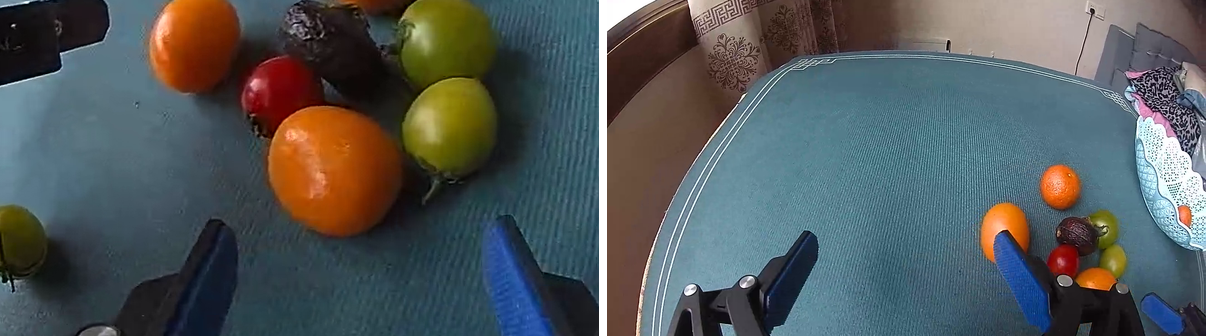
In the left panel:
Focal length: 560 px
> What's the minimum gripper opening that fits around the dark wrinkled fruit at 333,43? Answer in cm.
2.7 cm
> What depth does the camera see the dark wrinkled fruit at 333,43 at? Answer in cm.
18.1 cm
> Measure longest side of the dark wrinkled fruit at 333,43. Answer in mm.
41 mm
